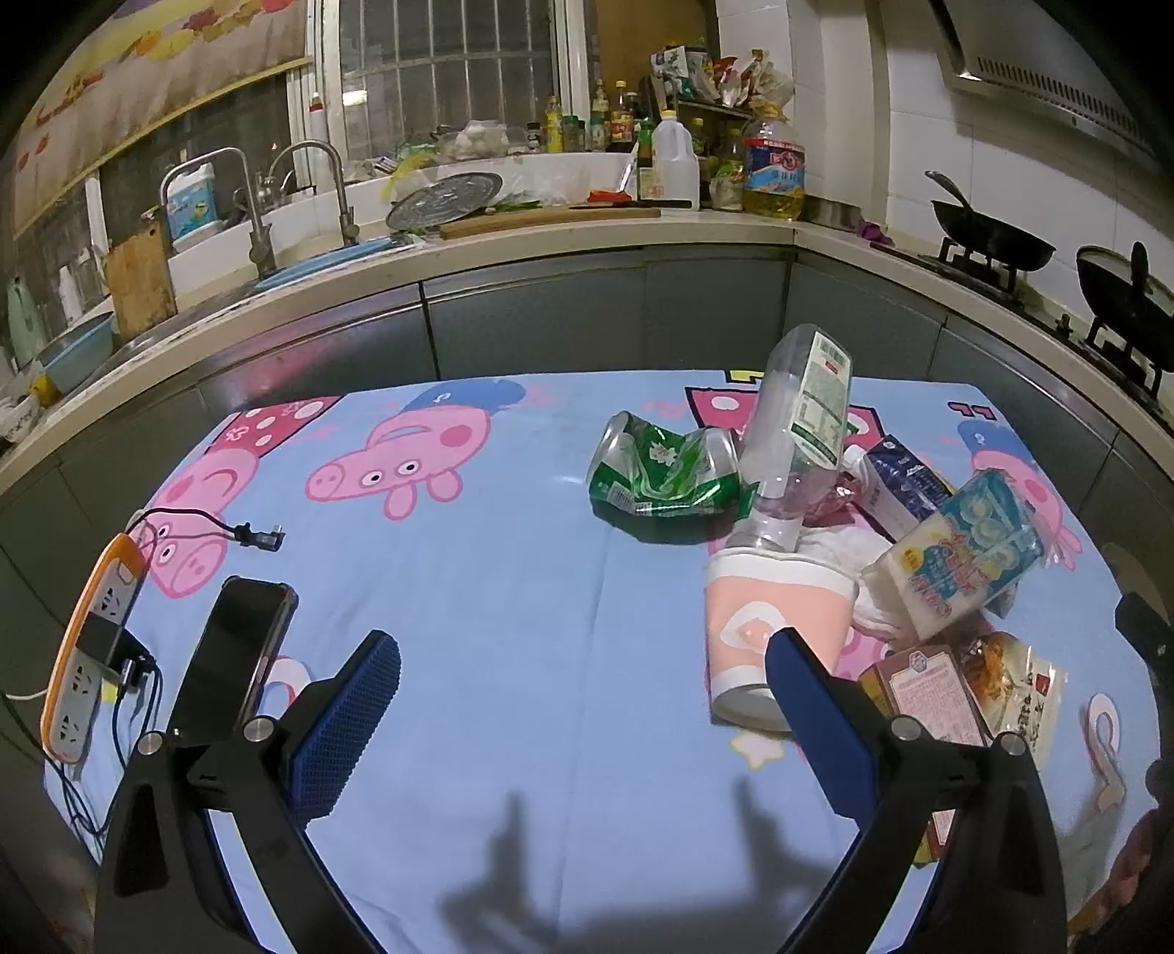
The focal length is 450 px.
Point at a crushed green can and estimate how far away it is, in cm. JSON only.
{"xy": [661, 470], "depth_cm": 31.1}
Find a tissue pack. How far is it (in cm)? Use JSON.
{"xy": [962, 562], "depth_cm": 17.8}
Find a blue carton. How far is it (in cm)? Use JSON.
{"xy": [907, 485], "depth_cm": 24.6}
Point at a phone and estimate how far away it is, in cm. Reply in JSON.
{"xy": [235, 657], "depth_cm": 22.3}
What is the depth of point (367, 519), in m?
0.32
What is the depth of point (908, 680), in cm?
17.8
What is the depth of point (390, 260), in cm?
52.8
